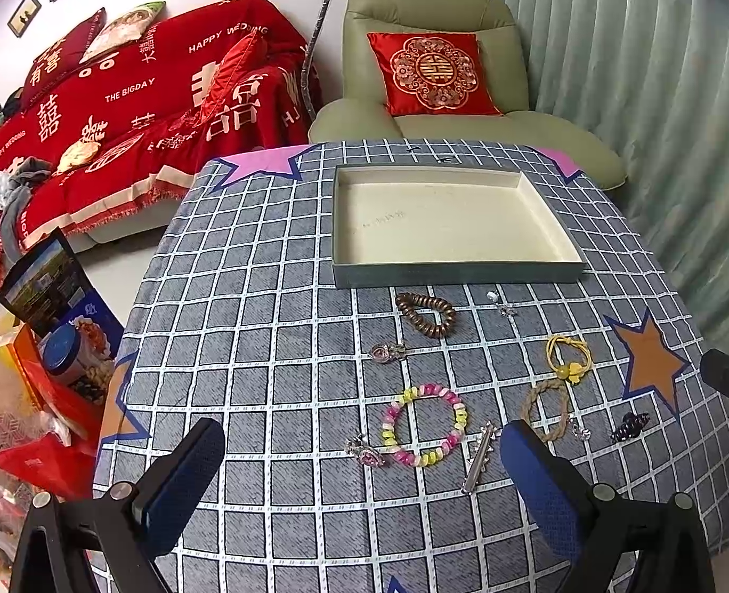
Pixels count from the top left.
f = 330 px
Camera distance of the spot at pixel (236, 493) in millimetres? Answer in a sentence.
=> Seen from the camera, the spot at pixel (236, 493) lies at a depth of 209 millimetres.
How distant is the spot at pixel (586, 156) from the spot at pixel (205, 128) in millimetres? Answer in a sentence.
=> The distance separating the spot at pixel (205, 128) and the spot at pixel (586, 156) is roughly 1164 millimetres.
Give the 3D distance separating the spot at pixel (135, 112) and the spot at pixel (351, 198). [millimetres] Answer in a sentence.
=> The spot at pixel (135, 112) and the spot at pixel (351, 198) sit about 1501 millimetres from each other.
Estimate the distance that separates the spot at pixel (236, 493) and the spot at pixel (226, 288). [millimetres] Answer in a sentence.
=> The Euclidean distance from the spot at pixel (236, 493) to the spot at pixel (226, 288) measures 218 millimetres.
does the spot at pixel (226, 288) sit closer to the lens than the spot at pixel (205, 128) does
=> yes
Can you tell how far the spot at pixel (351, 198) is from the camera in millimetres? Answer in a sentence.
=> The spot at pixel (351, 198) appears at a camera distance of 440 millimetres.
Depth estimate for the spot at pixel (586, 156), please. [millimetres] Answer in a sentence.
=> Seen from the camera, the spot at pixel (586, 156) lies at a depth of 765 millimetres.
